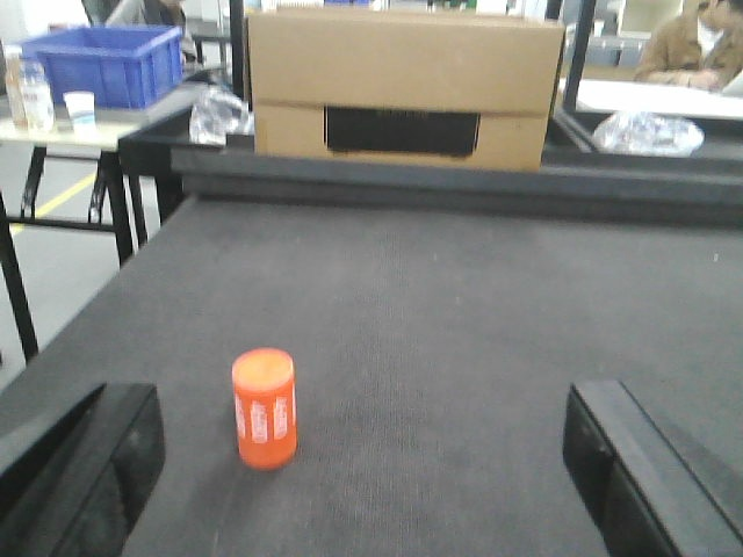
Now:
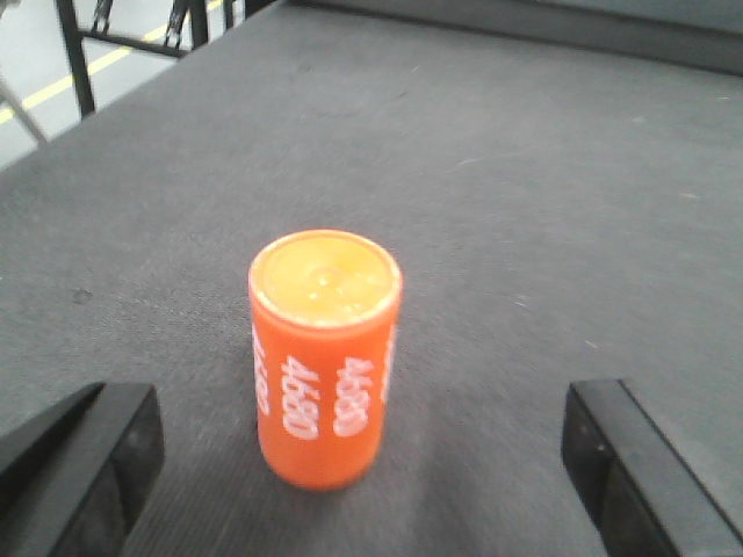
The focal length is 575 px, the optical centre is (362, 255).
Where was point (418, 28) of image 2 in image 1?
[296, 208]
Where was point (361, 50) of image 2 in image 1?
[261, 230]
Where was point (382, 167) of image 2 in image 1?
[284, 306]
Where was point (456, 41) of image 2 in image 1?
[322, 214]
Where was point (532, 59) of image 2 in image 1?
[370, 221]
